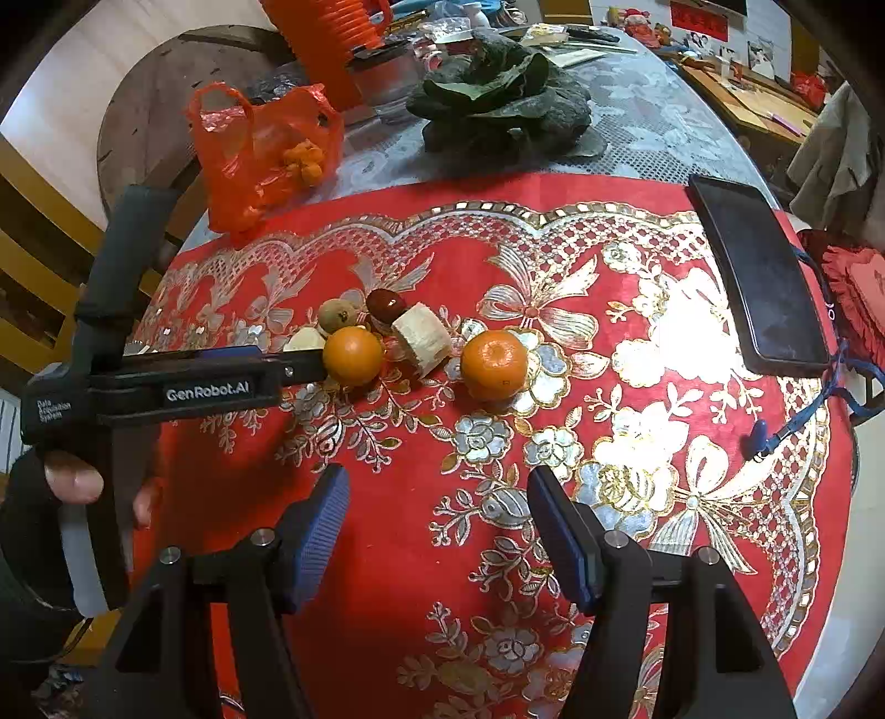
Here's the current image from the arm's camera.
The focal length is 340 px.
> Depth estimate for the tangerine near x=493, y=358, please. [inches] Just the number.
5.9
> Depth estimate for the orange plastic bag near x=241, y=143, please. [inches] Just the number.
8.8
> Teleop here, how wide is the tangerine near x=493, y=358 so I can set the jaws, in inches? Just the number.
1.2
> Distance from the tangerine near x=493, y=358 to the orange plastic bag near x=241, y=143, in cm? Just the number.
31.0
